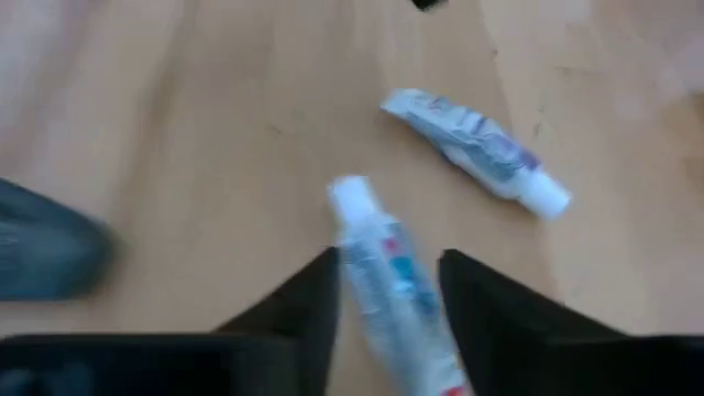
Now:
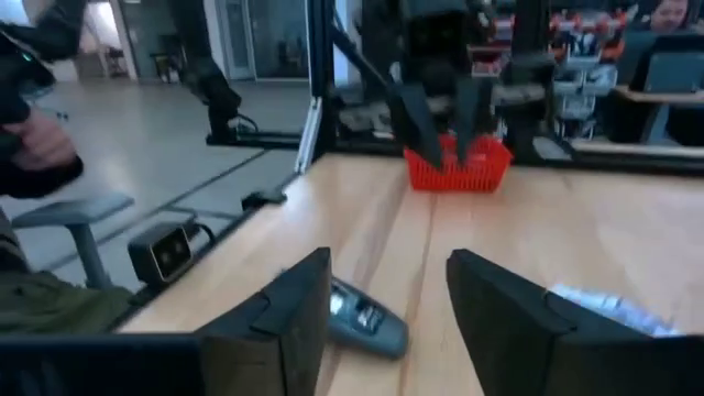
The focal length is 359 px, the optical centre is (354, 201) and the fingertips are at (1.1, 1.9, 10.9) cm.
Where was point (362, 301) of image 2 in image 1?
out of view
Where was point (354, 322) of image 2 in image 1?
out of view
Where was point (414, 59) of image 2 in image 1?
out of view
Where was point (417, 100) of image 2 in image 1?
out of view
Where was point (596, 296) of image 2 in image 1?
[451, 113]
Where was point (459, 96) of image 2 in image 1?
out of view
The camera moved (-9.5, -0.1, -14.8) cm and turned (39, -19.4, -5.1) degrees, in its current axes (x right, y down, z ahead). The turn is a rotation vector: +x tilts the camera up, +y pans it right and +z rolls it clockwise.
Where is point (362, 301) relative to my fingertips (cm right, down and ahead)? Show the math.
Same point in image 1: out of view, so can't triangulate
Depth by eye ≈ 26.8 cm
Right of the camera = (x - centre x) · depth / focal length = (362 - 354) · 26.8 / 359 = 0.6 cm
Down from the camera = (y - centre y) · depth / focal length = (301 - 201) · 26.8 / 359 = 7.5 cm
From the fingertips = (right, down, depth) - fingertips = (0.6, 7.5, 26.8) - (1.1, 1.9, 10.9) = (-0.5, 5.6, 15.9) cm
Between the fingers? no
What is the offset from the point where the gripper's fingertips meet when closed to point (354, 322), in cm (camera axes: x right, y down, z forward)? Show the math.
Same point in image 1: out of view, so can't triangulate
Depth by eye ≈ 25.3 cm
Right of the camera = (x - centre x) · depth / focal length = (354 - 354) · 25.3 / 359 = 0.0 cm
Down from the camera = (y - centre y) · depth / focal length = (322 - 201) · 25.3 / 359 = 8.5 cm
From the fingertips = (right, down, depth) - fingertips = (0.0, 8.5, 25.3) - (1.1, 1.9, 10.9) = (-1.1, 6.6, 14.4) cm
Between the fingers? no
